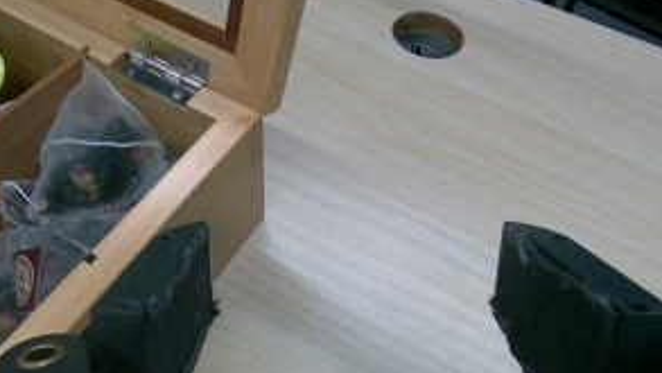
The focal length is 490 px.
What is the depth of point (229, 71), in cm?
18.8
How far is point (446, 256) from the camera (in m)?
0.247
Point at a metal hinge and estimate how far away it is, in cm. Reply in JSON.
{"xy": [161, 66], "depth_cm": 19.9}
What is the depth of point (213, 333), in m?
0.218
